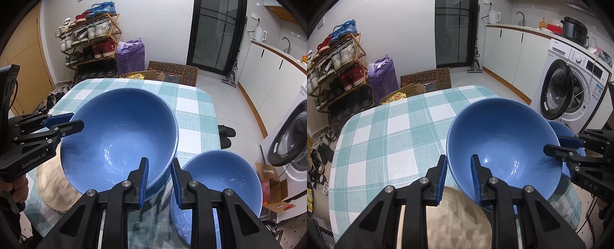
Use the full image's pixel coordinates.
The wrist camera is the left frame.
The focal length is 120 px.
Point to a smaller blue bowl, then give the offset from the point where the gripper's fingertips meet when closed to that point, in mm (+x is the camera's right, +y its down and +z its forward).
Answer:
(220,184), offset (124, 68, 70)

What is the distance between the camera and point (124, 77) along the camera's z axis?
2.829 ft

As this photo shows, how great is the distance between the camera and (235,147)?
0.813 m

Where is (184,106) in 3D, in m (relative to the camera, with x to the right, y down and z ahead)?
(0.086, -0.090, 0.387)

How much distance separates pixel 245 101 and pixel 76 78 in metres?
2.188

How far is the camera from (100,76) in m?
0.957

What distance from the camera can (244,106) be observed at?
1.197 metres

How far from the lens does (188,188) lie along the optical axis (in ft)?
0.244

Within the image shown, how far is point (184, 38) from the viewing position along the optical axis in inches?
31.26

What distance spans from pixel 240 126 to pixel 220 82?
91.6cm

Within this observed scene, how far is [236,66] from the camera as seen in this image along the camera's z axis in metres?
1.266

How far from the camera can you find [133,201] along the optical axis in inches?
2.54

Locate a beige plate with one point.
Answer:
(55, 190)

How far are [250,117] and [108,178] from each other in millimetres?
1494

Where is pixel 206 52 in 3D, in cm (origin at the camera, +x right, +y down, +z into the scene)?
(70.9, -118.6, 133.6)

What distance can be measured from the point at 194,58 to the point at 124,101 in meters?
1.773

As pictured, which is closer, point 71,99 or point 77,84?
point 71,99

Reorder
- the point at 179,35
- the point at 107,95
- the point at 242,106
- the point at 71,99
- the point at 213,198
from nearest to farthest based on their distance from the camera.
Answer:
the point at 213,198 → the point at 107,95 → the point at 71,99 → the point at 179,35 → the point at 242,106
